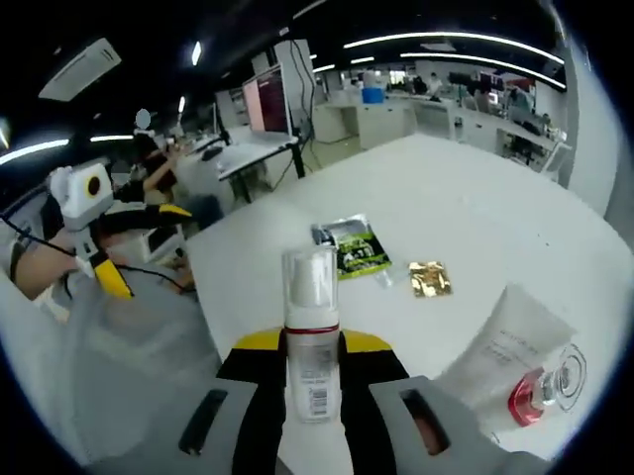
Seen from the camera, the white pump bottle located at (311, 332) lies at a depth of 96 millimeters.
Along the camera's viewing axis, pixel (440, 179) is 515 millimeters out.
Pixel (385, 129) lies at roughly 2349 millimeters from the camera.
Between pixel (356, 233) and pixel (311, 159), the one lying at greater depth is pixel (311, 159).
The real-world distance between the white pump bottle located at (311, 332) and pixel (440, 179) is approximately 602 millimeters.
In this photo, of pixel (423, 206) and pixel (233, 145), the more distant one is pixel (233, 145).
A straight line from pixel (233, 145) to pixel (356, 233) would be 644 millimeters long.
